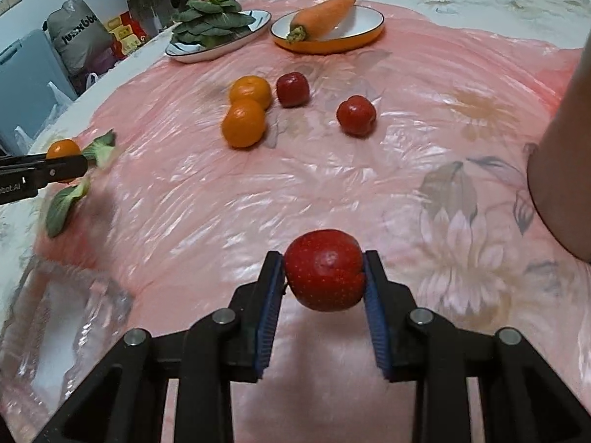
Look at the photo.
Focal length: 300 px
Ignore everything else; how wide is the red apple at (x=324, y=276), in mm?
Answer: About 28 mm across.
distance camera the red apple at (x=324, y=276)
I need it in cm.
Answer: It's about 10.0 cm away.
